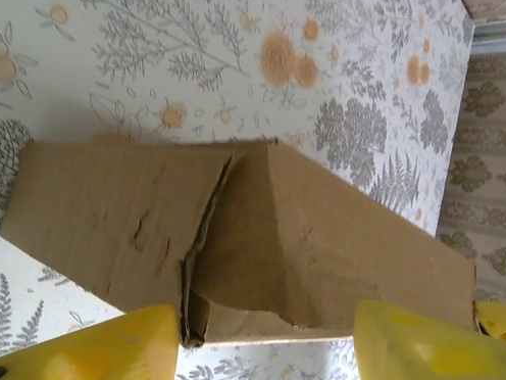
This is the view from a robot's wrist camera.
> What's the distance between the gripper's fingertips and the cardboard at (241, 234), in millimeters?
~24 millimeters
